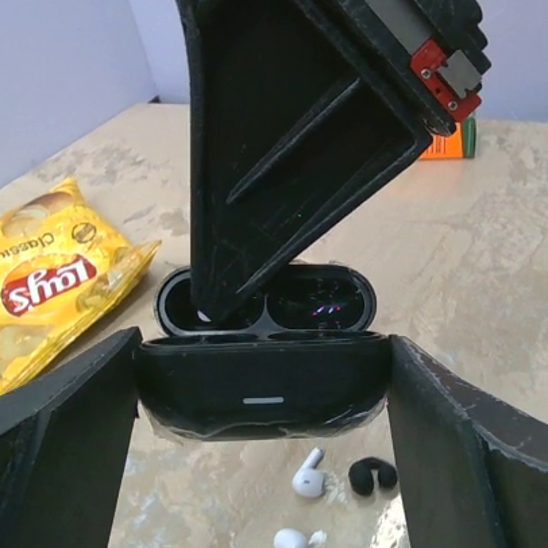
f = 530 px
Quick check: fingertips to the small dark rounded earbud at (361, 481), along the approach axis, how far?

25 millimeters

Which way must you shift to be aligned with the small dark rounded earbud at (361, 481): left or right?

right

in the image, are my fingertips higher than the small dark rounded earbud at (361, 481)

yes

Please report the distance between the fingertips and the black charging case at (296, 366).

21 millimeters

